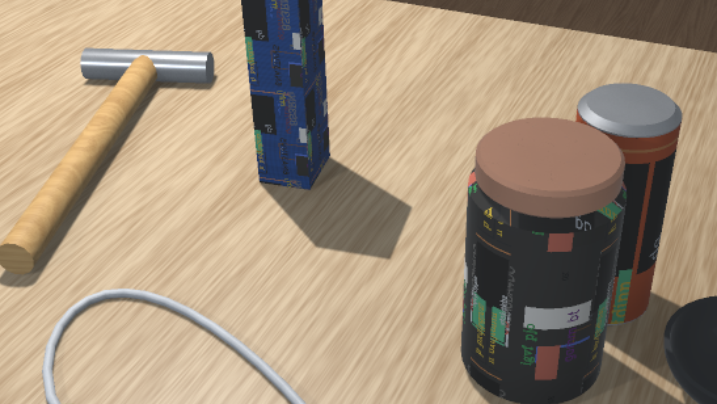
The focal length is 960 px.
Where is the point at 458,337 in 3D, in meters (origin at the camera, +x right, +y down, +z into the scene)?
(0.057, 0.078, 0.552)

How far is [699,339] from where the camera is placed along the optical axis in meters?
0.53

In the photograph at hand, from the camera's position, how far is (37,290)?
0.60m

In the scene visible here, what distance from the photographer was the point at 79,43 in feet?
2.92

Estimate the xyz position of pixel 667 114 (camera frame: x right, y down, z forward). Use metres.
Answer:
(0.158, -0.044, 0.488)

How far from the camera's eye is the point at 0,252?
60.0cm

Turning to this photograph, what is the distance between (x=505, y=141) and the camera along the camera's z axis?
466 millimetres

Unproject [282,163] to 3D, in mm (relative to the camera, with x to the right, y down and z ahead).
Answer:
(-53, -27, 672)

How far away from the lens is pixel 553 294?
18.02 inches

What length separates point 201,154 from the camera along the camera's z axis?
0.72 metres

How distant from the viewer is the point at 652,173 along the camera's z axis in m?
0.49

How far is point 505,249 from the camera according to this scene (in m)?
0.45

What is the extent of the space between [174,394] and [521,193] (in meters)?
0.22
